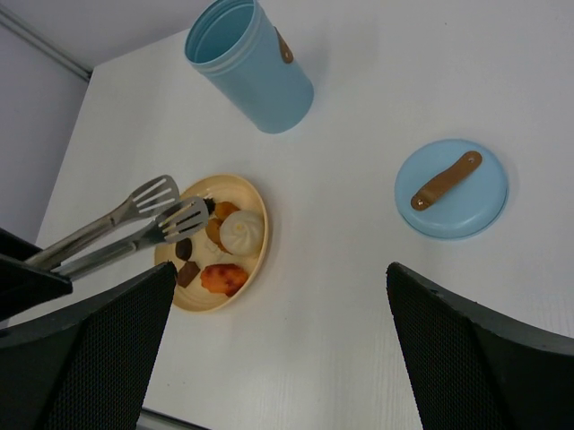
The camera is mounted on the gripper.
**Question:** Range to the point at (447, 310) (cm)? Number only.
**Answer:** 9.4

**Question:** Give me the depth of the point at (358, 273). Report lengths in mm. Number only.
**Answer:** 393

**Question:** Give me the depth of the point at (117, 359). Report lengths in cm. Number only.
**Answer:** 10.0

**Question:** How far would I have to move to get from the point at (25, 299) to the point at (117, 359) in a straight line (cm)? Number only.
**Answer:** 26.9

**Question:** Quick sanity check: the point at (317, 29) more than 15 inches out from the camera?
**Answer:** yes

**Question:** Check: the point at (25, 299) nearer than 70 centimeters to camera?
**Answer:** yes

